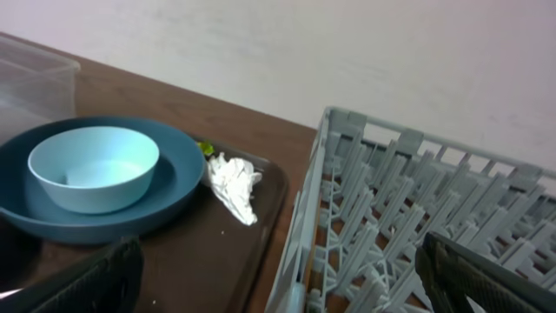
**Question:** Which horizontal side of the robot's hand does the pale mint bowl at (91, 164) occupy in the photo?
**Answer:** Left

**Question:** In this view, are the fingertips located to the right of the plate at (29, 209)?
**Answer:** Yep

